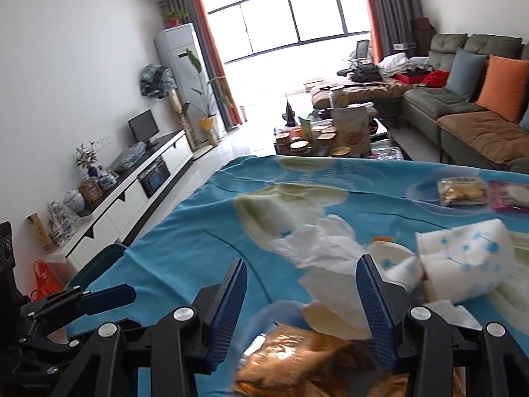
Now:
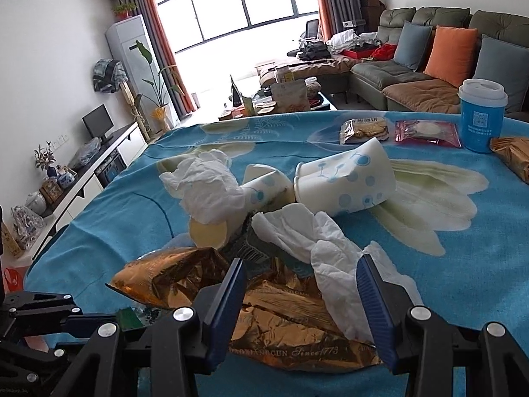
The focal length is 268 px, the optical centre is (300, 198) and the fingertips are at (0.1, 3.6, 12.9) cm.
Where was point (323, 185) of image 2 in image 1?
[458, 273]
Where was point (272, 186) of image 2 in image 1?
[414, 274]
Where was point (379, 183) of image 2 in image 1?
[502, 270]
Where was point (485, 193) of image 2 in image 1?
out of view
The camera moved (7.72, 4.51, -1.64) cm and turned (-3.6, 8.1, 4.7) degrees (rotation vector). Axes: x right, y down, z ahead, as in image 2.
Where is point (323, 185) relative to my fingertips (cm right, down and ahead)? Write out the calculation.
In image 1: (458, 273)
Lens distortion: too large to triangulate
Depth by eye ≈ 20.4 cm
Right of the camera = (x - centre x) * depth / focal length = (323 - 300) * 20.4 / 268 = 1.8 cm
Down from the camera = (y - centre y) * depth / focal length = (185 - 198) * 20.4 / 268 = -1.0 cm
Offset = (right, down, depth) - fingertips = (1.8, -1.0, 20.4) - (0.1, 3.6, 12.9) = (1.7, -4.6, 7.5) cm
Between the fingers? no
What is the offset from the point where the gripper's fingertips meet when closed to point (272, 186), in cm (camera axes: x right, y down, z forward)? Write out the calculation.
In image 1: (414, 274)
Lens distortion: too large to triangulate
Depth by eye ≈ 18.9 cm
Right of the camera = (x - centre x) * depth / focal length = (272 - 300) * 18.9 / 268 = -2.0 cm
Down from the camera = (y - centre y) * depth / focal length = (186 - 198) * 18.9 / 268 = -0.8 cm
Offset = (right, down, depth) - fingertips = (-2.0, -0.8, 18.9) - (0.1, 3.6, 12.9) = (-2.1, -4.4, 6.0) cm
Between the fingers? no
